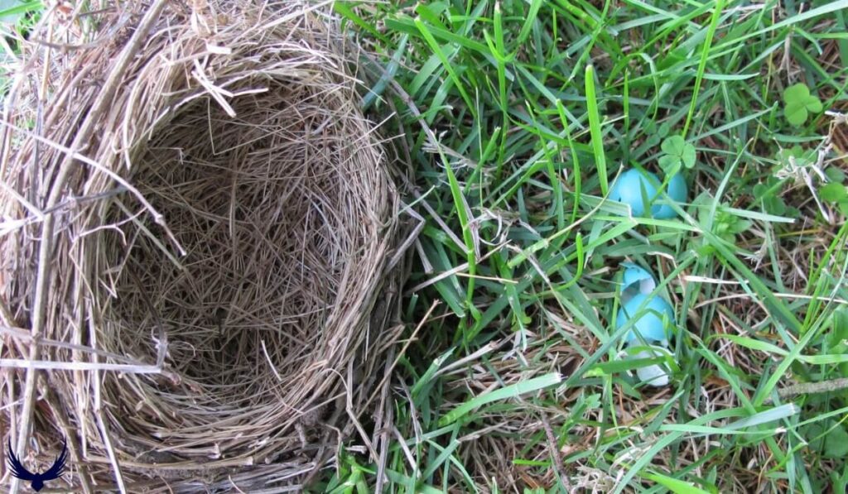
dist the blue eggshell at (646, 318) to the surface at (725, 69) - 10.1 centimetres
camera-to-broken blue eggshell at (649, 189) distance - 36.1 centimetres
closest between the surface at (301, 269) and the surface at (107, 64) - the surface at (107, 64)
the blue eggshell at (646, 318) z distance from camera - 35.4 centimetres
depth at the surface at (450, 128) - 37.7 centimetres
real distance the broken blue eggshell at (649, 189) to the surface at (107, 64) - 19.8 centimetres
